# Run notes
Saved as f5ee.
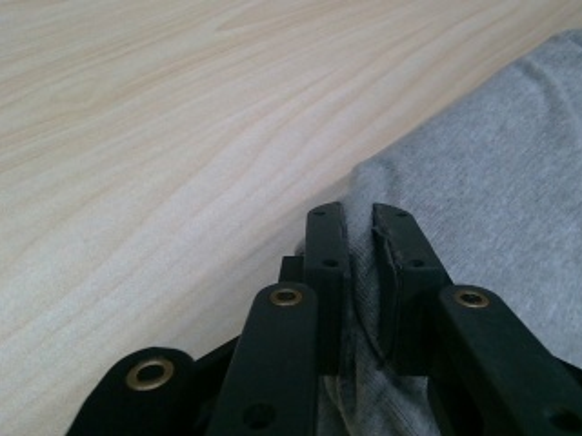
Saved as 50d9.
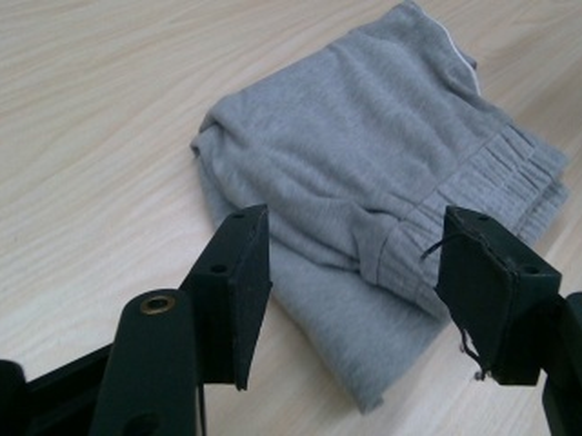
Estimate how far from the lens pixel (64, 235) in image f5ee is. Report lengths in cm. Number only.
14.6
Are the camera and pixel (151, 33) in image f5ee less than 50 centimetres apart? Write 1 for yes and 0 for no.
1
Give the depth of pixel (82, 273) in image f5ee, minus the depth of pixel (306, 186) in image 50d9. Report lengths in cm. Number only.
-6.7
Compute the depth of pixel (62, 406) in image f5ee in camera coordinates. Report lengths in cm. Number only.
12.1
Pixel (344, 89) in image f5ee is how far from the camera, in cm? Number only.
19.6
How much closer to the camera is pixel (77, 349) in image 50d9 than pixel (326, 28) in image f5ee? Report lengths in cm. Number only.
3.2
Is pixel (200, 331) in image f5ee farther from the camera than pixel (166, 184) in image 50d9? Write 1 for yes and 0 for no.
0
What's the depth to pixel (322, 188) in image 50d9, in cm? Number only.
20.6
